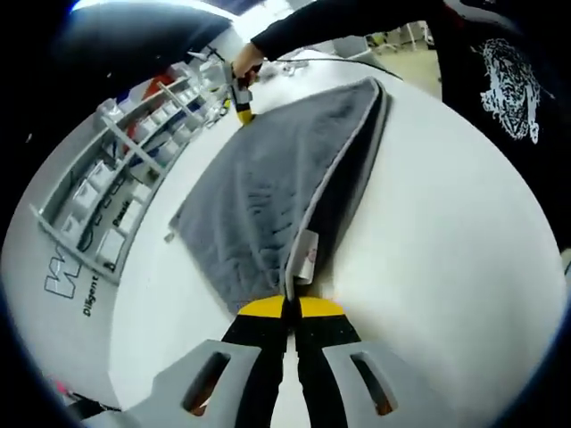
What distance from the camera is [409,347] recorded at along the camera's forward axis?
6.7cm

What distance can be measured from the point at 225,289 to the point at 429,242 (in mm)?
162

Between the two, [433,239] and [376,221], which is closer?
[433,239]

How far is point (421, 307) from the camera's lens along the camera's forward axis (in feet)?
0.251

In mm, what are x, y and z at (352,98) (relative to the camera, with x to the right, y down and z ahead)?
(89, -160, 219)

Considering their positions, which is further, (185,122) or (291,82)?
(185,122)

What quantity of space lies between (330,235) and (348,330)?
7.7 centimetres

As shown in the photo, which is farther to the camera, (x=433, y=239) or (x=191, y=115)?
(x=191, y=115)

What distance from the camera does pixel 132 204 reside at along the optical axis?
1.794m

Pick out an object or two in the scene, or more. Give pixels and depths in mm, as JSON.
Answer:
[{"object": "white round-looking tabletop", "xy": [446, 241], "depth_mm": 86}, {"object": "little white care tag", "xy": [305, 257], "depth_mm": 116}]

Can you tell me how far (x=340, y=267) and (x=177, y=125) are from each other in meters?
4.244

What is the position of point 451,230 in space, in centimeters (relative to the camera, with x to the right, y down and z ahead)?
(10.2, 1.1, 8.6)

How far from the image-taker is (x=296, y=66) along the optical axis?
2.085 ft

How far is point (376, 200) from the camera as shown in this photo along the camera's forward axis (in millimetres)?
134

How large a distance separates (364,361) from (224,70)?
0.473 m

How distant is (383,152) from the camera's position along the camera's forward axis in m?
0.155

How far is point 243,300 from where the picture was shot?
0.439 feet

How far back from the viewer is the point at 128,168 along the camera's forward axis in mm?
2061
